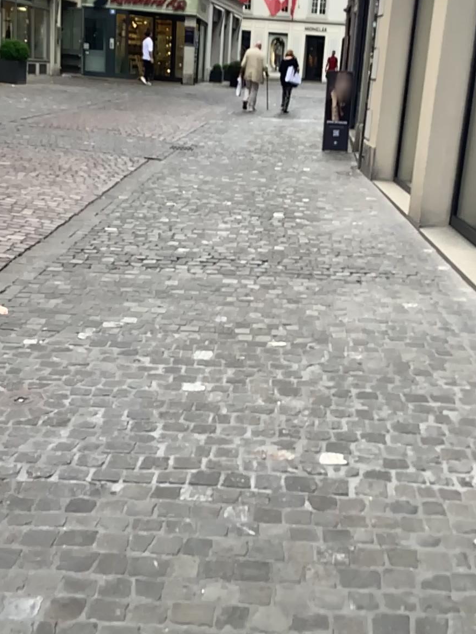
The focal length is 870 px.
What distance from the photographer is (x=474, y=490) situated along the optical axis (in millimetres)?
2858

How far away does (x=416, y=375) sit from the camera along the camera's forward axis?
3829 mm

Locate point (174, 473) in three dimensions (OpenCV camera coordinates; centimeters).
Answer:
(-21, 52, 289)

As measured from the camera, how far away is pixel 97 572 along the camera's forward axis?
7.72ft

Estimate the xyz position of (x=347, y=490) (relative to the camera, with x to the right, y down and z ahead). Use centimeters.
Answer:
(35, 56, 282)

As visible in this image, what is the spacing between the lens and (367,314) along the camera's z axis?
4575mm

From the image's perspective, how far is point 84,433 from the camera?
317cm

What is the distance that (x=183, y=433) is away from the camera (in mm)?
3187

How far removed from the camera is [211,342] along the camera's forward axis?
13.4 ft

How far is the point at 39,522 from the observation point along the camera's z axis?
258cm

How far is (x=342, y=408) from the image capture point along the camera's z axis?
136 inches

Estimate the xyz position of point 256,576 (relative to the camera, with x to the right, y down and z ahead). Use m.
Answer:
(0.05, 0.70, 2.35)
